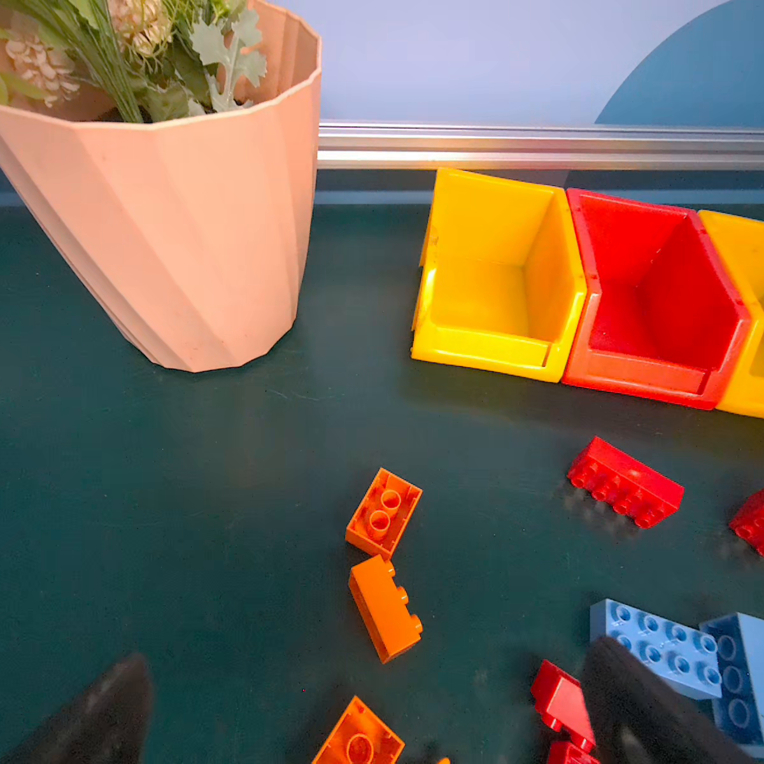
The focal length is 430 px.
- Would a gripper entering from the right border of the photo reach the peach flower pot at (173, 208) sooner than one entering from the left border?
A. no
B. yes
- A.
- Should a person facing the camera turn left to look at the peach flower pot at (173, 208)?
A. no
B. yes
- A.
